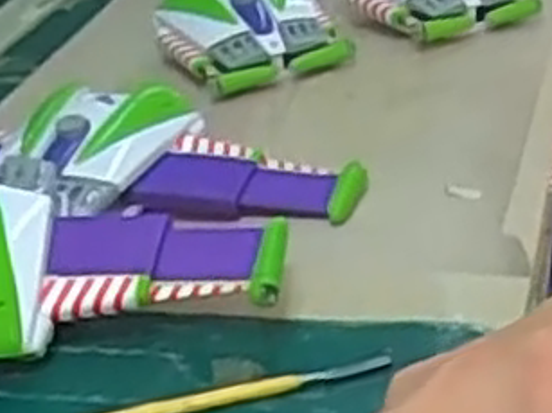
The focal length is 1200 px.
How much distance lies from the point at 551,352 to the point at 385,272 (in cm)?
30.5

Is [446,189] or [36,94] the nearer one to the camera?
[446,189]

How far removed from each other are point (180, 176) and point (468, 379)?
1.233 feet

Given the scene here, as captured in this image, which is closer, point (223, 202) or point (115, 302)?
point (115, 302)

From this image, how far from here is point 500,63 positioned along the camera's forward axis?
72.2 centimetres

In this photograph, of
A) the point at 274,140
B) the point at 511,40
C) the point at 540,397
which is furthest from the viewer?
the point at 511,40

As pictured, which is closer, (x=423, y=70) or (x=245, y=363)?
(x=245, y=363)

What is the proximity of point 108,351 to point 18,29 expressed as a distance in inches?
16.29

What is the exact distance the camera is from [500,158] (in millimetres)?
617

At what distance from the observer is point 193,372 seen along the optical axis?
20.09 inches

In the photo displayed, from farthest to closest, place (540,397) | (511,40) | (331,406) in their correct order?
1. (511,40)
2. (331,406)
3. (540,397)

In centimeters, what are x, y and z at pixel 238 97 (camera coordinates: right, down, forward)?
(-2.3, -6.6, 73.0)

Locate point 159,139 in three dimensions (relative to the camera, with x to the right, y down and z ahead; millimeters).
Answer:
(-59, -35, 623)

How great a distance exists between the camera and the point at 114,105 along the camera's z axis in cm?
64.2

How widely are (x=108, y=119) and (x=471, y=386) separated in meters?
0.415

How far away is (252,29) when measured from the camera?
0.745 meters

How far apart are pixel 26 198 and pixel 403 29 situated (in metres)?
0.293

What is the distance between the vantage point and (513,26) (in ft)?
2.492

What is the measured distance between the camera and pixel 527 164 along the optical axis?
1.994 feet

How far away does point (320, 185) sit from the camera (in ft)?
1.965

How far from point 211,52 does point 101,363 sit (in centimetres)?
27.2

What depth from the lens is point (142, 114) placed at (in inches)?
25.16

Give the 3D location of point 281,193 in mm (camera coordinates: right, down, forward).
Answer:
(3, -7, 603)
